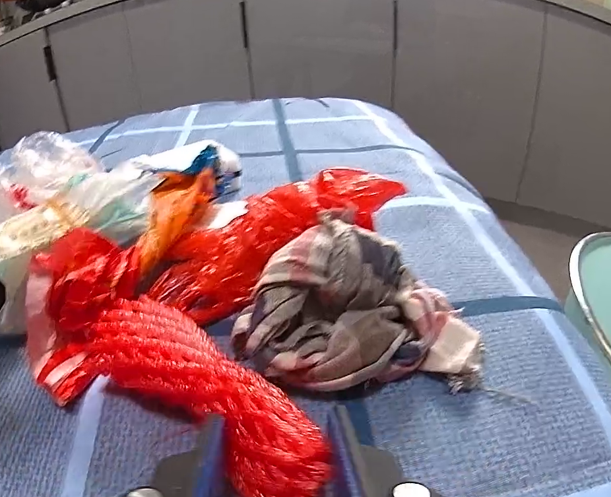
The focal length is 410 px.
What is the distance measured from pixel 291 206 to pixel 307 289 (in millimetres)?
54

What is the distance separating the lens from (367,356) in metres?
0.139

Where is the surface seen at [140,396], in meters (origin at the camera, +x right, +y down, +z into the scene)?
(-0.067, 0.058, 0.147)

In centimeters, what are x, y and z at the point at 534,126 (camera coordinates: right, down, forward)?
(67.7, -38.7, 103.8)

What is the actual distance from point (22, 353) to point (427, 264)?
221 millimetres

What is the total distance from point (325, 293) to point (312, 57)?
1.123 m

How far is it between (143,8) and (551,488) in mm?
1453

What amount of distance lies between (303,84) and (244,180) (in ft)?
3.153

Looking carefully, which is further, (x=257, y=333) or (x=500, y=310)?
(x=500, y=310)

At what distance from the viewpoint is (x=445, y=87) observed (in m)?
1.061

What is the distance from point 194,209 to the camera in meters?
0.215

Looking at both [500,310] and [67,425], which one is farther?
[500,310]

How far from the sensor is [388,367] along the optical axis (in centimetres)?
14.7

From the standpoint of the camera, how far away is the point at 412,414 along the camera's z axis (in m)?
0.139

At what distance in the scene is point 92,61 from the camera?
1233 millimetres

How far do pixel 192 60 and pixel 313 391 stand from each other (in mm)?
1280

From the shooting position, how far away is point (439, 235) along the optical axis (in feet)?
0.786

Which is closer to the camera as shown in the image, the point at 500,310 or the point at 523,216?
the point at 500,310

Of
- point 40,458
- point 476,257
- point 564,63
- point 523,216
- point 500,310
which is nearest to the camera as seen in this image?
point 40,458

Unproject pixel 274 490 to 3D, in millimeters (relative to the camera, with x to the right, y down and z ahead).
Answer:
(-8, 67, 100)

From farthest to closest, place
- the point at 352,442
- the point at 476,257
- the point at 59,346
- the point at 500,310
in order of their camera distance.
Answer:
the point at 476,257 > the point at 500,310 > the point at 59,346 > the point at 352,442

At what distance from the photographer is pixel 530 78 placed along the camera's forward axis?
0.966m

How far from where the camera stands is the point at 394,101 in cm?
112.7
